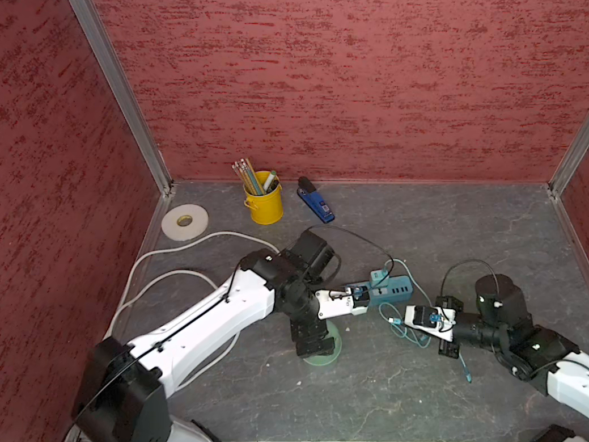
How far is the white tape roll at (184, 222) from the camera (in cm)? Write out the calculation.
Endpoints: (161, 222), (208, 222)
Actual span ~ 13.1 cm
Apparent span = 208 - 161 = 47 px
Focal length ~ 410 px
Depth = focal length * actual span / apparent span = 410 * 13.1 / 47 = 114.3 cm
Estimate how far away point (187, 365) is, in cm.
46.8
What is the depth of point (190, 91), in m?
1.027
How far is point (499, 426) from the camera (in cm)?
81.6
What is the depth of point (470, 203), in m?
1.184
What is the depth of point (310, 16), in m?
0.875
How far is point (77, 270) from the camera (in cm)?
86.2
